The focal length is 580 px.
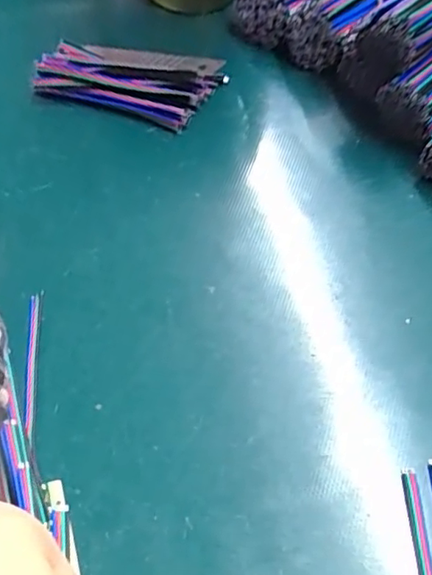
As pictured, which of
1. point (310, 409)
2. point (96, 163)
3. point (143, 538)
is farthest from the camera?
point (96, 163)

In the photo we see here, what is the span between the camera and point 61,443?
24.8 centimetres

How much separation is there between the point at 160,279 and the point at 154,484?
0.108 metres

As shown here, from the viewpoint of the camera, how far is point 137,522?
0.227 meters

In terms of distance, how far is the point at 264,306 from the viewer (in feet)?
0.945

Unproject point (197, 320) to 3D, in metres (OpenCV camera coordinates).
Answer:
(-0.009, 0.017, 0.286)

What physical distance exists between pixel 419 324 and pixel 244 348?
86 millimetres

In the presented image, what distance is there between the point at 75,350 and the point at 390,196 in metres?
0.188

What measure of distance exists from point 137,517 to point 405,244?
19.5 centimetres

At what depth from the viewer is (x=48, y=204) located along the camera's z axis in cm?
33.3

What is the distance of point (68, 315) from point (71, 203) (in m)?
0.077

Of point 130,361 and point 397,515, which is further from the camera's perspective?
point 130,361

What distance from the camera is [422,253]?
30.8 cm

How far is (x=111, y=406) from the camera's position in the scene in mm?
259

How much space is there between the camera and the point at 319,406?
25.6 centimetres

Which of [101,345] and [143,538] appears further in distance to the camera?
[101,345]

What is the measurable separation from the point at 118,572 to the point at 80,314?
12.6 cm

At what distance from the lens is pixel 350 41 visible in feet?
1.156

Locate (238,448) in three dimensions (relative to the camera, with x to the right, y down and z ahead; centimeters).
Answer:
(1.0, 7.0, 24.4)

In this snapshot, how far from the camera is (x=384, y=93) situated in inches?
13.32

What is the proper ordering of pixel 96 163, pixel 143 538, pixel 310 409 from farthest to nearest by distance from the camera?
pixel 96 163
pixel 310 409
pixel 143 538

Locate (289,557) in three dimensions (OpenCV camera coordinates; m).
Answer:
(0.030, 0.108, 0.217)

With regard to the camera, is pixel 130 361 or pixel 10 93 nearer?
pixel 130 361
